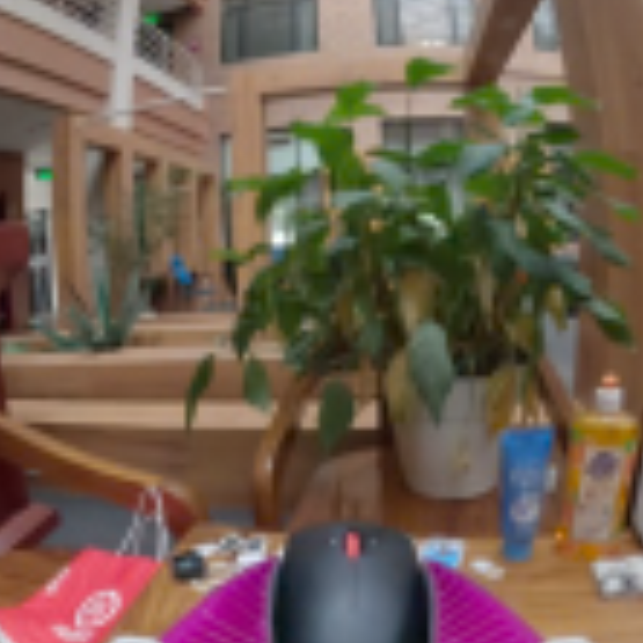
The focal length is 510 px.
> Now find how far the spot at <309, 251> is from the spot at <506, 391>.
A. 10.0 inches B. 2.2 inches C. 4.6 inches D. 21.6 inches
D. 21.6 inches
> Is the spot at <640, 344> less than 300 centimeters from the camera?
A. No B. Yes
B. Yes
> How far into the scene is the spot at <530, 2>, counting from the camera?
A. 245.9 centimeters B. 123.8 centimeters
A. 245.9 centimeters
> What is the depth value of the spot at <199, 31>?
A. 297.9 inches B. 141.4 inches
A. 297.9 inches
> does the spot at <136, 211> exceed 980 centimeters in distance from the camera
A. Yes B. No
B. No
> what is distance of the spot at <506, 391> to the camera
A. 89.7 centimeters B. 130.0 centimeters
A. 89.7 centimeters
